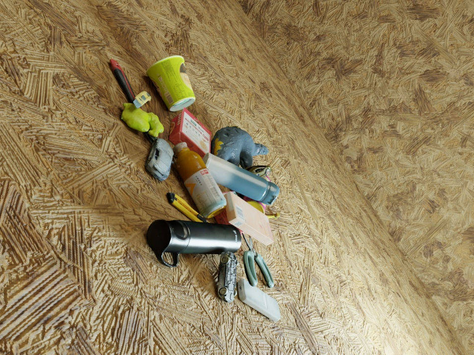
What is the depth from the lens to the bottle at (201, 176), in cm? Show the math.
Edges: (179, 142), (217, 214)
Physical size across the view ≈ 19.2 cm
Size in pixels = sqrt((217 - 179)^2 + (214 - 142)^2) = 81 px
Focal length ≈ 450 px
Distance = focal length * physical size / size in pixels = 450 * 19.2 / 81 = 106.7 cm
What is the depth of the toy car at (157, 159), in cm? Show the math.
Edges: (167, 141), (154, 178)
Physical size across the view ≈ 8.6 cm
Size in pixels = sqrt((167 - 154)^2 + (178 - 141)^2) = 39 px
Distance = focal length * physical size / size in pixels = 450 * 8.6 / 39 = 99.2 cm
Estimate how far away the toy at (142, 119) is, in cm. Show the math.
Edges: (122, 111), (163, 131)
Physical size across the view ≈ 10.5 cm
Size in pixels = sqrt((163 - 122)^2 + (131 - 111)^2) = 46 px
Distance = focal length * physical size / size in pixels = 450 * 10.5 / 46 = 102.7 cm
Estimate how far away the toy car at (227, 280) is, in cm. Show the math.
Edges: (228, 252), (225, 301)
Physical size across the view ≈ 10.4 cm
Size in pixels = sqrt((228 - 225)^2 + (301 - 252)^2) = 49 px
Distance = focal length * physical size / size in pixels = 450 * 10.4 / 49 = 95.5 cm
